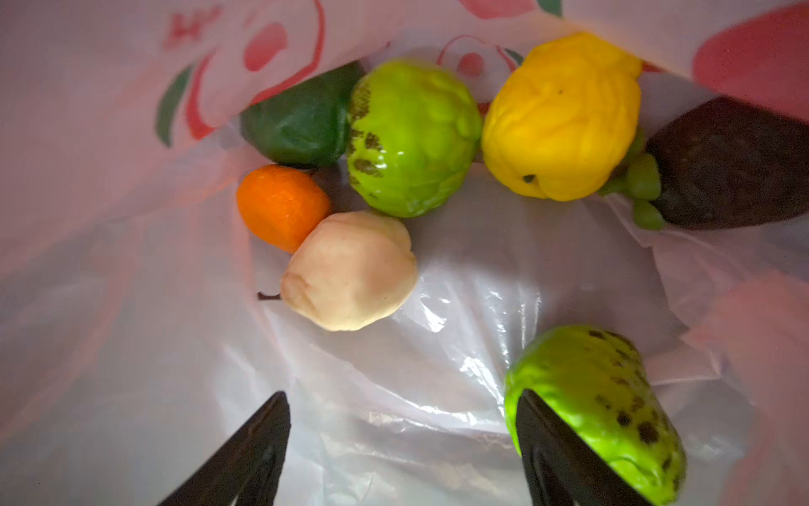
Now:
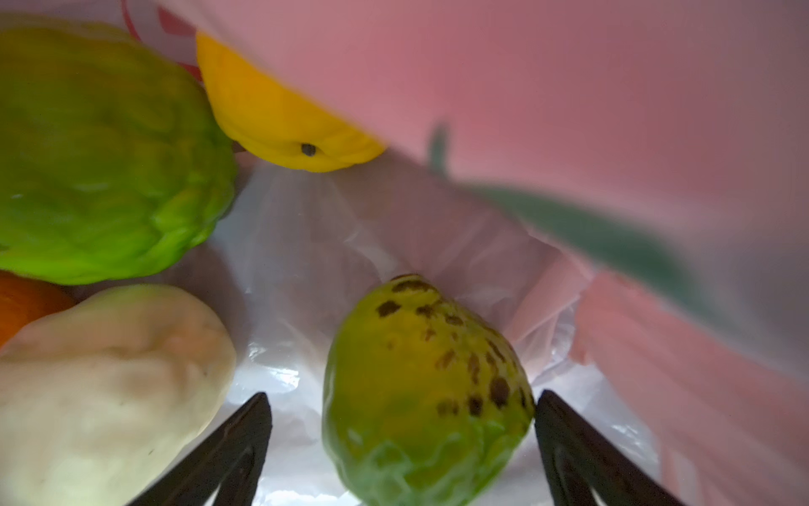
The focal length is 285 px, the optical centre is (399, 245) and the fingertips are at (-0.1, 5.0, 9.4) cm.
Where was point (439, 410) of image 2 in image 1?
[596, 397]
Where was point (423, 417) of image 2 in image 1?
[584, 395]
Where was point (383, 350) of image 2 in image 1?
[581, 348]
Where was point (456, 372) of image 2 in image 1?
[622, 392]
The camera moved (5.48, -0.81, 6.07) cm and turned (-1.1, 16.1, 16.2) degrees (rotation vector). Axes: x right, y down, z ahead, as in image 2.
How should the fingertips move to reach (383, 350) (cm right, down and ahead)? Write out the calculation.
Match in image 1: (581, 348)
Lens distortion: small
With the camera's turn undone = (581, 348) rotated by (1.1, -16.1, -16.2) degrees = (500, 292)
Disparity in x = 500 - 383 = 117 px
Pixels from centre = 500 - 399 = 101 px
Depth = (focal length · move right - pixels from centre · move ahead) / disparity = (285 · 5.48 - 101 · 6.07) / 117 = (1561.8 - 613.07) / 117 = 948.73 / 117 = 8.1 cm
Right of the camera ≈ -0.5 cm
Down from the camera ≈ 2.8 cm
From the fingertips = (right, down, depth) - fingertips = (-0.5, 2.8, 8.1) - (-0.1, 5.0, 9.4) = (-0.4, -2.2, -1.3) cm
Would the fingertips close on that exact spot? no
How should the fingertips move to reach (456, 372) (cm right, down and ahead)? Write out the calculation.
Match in image 1: (622, 392)
Lens distortion: small
With the camera's turn undone = (622, 392) rotated by (1.1, -16.1, -16.2) degrees = (538, 316)
Disparity in x = 538 - 456 = 82 px
Pixels from centre = 538 - 399 = 139 px
Depth = (focal length · move right - pixels from centre · move ahead) / disparity = (285 · 5.48 - 139 · 6.07) / 82 = (1561.8 - 843.73) / 82 = 718.07 / 82 = 8.8 cm
Right of the camera ≈ 1.8 cm
Down from the camera ≈ 3.7 cm
From the fingertips = (right, down, depth) - fingertips = (1.8, 3.7, 8.8) - (-0.1, 5.0, 9.4) = (1.9, -1.3, -0.6) cm
Would the fingertips close on that exact spot? maybe
